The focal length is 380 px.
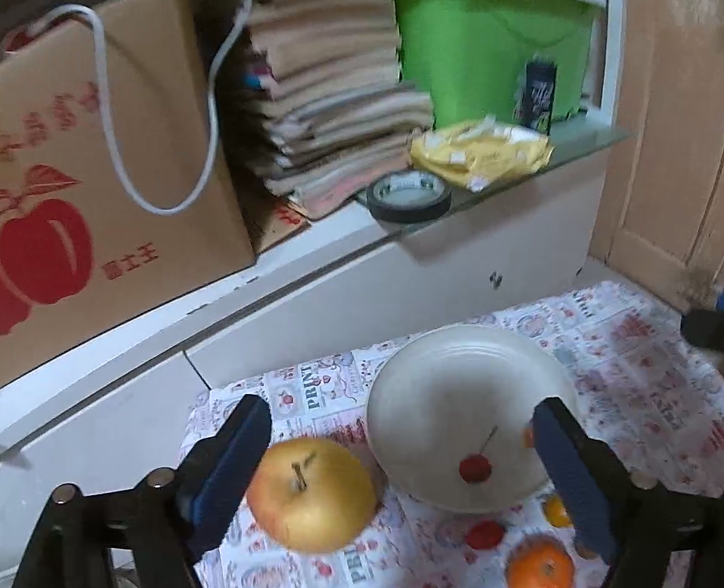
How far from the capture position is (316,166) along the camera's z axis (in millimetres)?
412

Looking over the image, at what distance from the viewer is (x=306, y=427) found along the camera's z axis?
1.140 feet

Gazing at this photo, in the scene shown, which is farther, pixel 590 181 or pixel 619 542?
pixel 590 181

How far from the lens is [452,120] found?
0.458 m

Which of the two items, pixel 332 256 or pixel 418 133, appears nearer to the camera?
pixel 332 256

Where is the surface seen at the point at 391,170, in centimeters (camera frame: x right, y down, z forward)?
(3.3, -14.9, 43.8)

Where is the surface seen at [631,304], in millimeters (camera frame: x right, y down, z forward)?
(335, 13, 388)

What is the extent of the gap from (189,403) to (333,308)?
0.660 feet

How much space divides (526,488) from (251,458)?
0.260 meters

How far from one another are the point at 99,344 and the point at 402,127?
0.426m

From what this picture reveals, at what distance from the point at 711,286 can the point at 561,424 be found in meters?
1.014

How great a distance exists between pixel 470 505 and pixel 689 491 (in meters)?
0.216

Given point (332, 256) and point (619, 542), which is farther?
point (332, 256)

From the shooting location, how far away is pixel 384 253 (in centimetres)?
43.9

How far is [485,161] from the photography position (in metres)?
0.375

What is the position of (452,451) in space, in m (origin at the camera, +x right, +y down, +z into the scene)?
(0.077, 0.139, 0.305)

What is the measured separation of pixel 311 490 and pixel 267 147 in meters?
0.357

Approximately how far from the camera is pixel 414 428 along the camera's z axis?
32.7cm

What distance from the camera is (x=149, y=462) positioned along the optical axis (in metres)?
0.383

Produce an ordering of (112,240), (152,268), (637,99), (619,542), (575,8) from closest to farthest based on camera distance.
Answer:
(619,542) → (112,240) → (152,268) → (575,8) → (637,99)

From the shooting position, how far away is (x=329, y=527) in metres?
0.215

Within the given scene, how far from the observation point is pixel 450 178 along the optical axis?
15.48 inches

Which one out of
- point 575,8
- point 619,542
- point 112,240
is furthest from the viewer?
point 575,8
